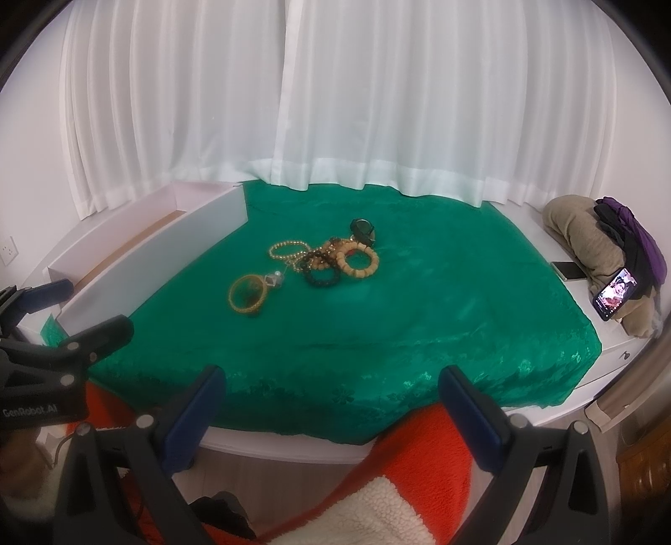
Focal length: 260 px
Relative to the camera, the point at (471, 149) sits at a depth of 617 mm.
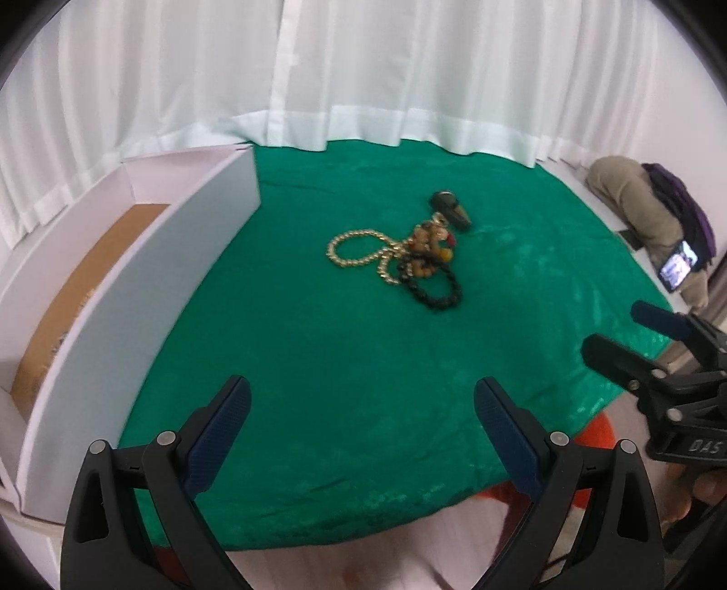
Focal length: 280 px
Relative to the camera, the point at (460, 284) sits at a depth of 310 mm.
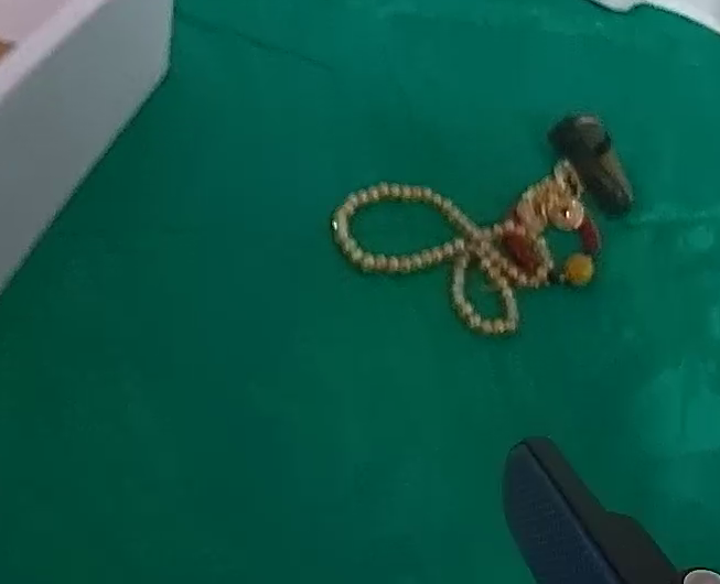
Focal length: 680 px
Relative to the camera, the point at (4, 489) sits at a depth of 233 mm.
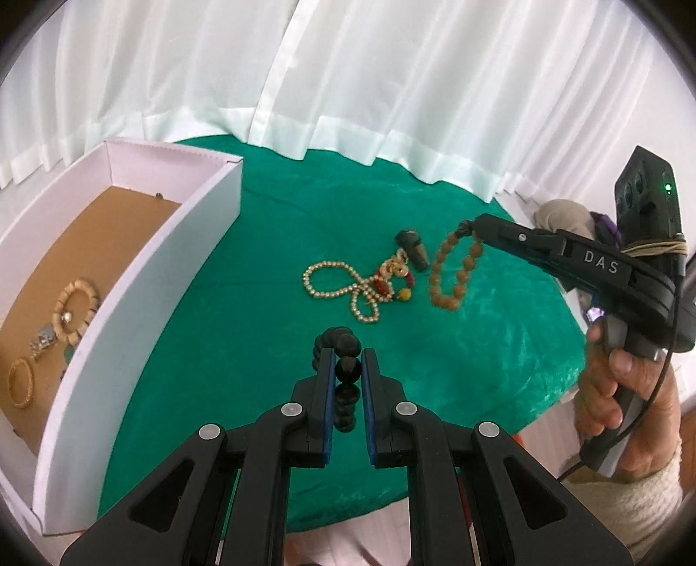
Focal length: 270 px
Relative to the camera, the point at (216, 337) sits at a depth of 270 mm.
